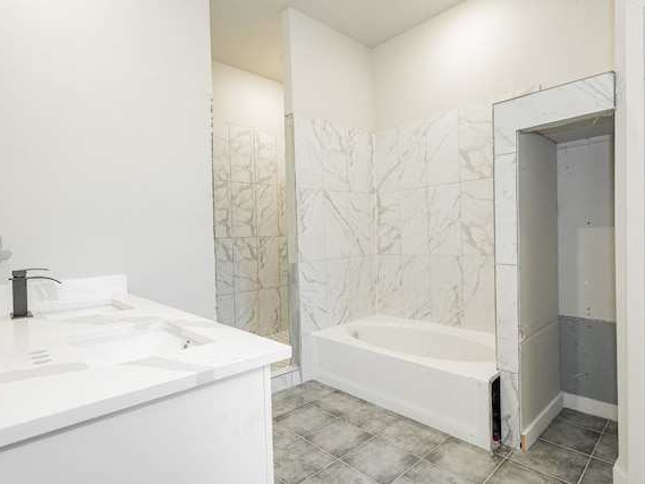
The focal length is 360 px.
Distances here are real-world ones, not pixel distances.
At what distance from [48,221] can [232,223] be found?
2.05 metres

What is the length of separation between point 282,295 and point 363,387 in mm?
1802

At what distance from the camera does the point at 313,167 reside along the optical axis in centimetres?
301

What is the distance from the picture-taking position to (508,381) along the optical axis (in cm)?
194

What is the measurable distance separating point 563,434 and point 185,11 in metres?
3.38

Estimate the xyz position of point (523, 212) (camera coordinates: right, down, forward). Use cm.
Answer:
(108, -16, 192)

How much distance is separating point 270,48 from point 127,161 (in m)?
2.09

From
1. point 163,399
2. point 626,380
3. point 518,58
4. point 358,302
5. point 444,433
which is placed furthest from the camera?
point 358,302

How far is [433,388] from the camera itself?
2.17 metres

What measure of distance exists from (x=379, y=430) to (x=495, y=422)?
2.19ft

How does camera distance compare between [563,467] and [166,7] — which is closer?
[563,467]

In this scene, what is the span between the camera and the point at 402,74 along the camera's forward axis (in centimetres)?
323

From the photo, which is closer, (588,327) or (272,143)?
(588,327)

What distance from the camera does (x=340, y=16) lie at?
118 inches

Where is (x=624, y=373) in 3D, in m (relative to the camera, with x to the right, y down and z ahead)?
(1.26, 0.55, 1.48)

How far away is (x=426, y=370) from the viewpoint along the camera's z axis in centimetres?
220

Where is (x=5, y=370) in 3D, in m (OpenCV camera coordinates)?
(-0.70, 0.28, 0.81)

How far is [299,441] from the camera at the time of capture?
212 cm

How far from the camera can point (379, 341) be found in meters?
3.15

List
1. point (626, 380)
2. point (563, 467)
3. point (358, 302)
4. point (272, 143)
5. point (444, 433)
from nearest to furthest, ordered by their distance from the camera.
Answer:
point (626, 380) < point (563, 467) < point (444, 433) < point (358, 302) < point (272, 143)

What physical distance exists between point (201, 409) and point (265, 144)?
141 inches

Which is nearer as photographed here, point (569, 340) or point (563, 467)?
point (563, 467)

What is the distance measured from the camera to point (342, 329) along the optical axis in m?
3.06
